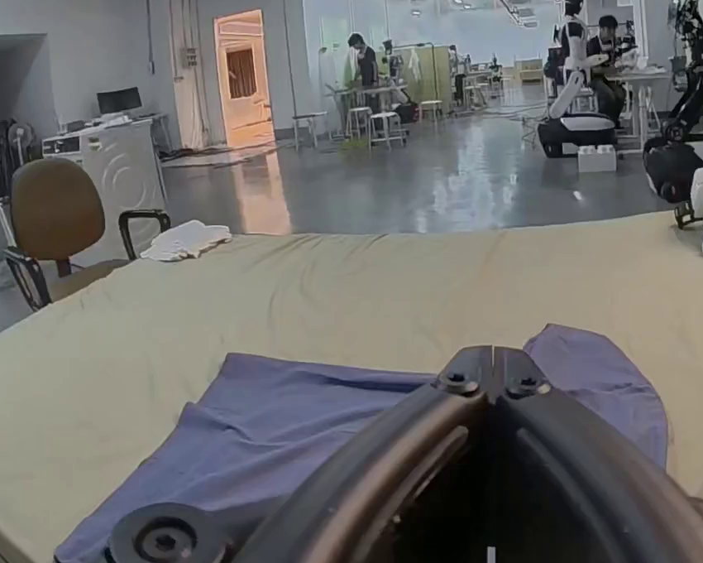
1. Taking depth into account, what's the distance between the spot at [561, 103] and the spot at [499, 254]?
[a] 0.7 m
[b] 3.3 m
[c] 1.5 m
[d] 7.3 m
[b]
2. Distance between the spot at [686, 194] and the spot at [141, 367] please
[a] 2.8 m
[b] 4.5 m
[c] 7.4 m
[a]
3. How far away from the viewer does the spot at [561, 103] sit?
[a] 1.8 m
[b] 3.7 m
[b]
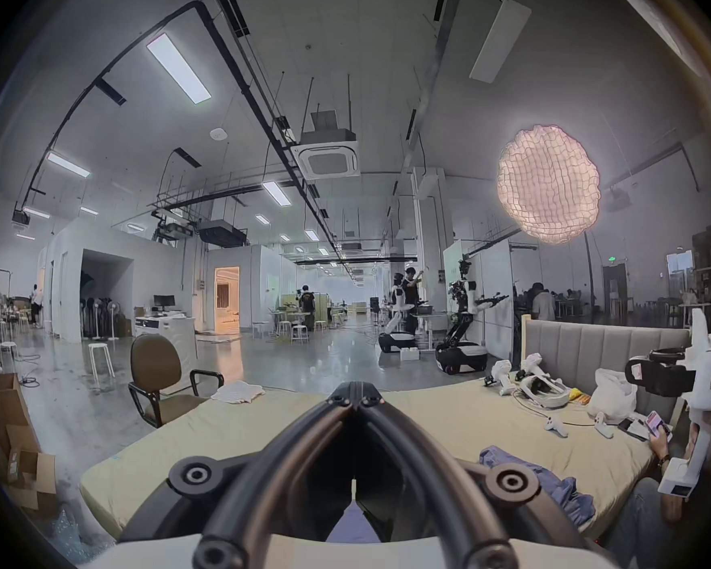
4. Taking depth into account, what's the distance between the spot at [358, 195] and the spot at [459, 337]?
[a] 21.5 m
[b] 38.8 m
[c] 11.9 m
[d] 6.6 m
[d]
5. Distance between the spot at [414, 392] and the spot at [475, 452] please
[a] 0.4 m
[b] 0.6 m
[b]
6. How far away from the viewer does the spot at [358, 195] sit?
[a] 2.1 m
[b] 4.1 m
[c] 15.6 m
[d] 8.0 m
[d]
